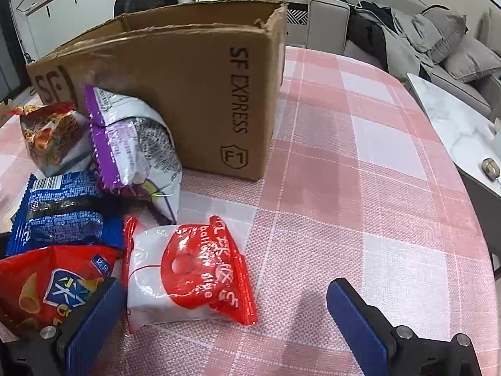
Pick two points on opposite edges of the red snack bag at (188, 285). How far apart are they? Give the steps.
Physical size ≈ 5.3 cm
Endpoints: (185, 224), (190, 319)
Apparent size = √((190 − 185)² + (319 − 224)²) = 95 px
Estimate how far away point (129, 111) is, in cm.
13.3
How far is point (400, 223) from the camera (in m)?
0.165
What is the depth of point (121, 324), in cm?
13.0
